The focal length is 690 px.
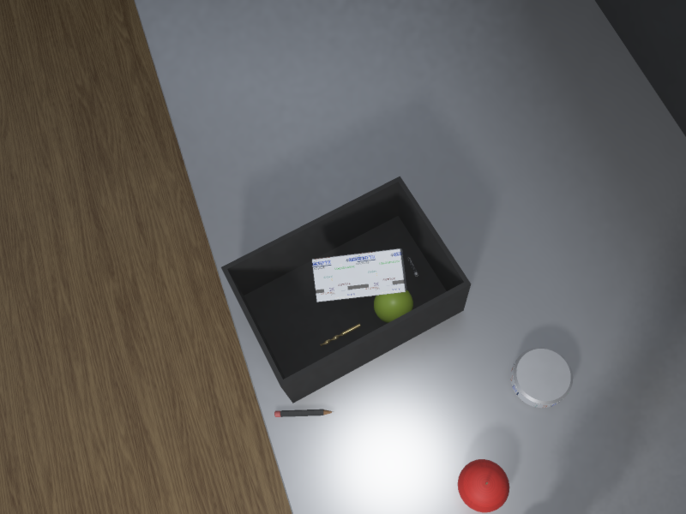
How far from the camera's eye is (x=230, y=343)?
1.91 metres

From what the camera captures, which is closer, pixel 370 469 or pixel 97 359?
pixel 370 469

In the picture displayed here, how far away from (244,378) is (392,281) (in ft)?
3.32

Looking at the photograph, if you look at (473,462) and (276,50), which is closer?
(473,462)

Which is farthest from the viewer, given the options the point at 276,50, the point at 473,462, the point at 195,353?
the point at 195,353

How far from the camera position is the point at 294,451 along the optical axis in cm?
101.6

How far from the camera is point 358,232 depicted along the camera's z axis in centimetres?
112.6

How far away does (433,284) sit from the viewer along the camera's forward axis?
1097 millimetres

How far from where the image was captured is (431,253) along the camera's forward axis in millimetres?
1062

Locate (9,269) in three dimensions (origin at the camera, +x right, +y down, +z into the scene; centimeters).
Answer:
(-99.0, 3.7, 205.0)

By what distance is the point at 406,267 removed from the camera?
1.11 meters

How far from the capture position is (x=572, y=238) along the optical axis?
1.11 m

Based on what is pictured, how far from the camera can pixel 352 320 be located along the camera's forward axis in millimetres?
1084

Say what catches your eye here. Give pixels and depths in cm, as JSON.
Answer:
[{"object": "box", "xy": [359, 275], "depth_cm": 96.8}, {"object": "pencil", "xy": [301, 413], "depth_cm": 102.8}, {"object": "can", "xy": [541, 377], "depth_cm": 99.7}]

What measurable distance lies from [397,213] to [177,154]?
1213 mm

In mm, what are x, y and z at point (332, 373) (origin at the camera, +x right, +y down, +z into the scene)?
(-16, 169, 1007)

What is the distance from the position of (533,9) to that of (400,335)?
697mm

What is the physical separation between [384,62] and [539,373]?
0.63m
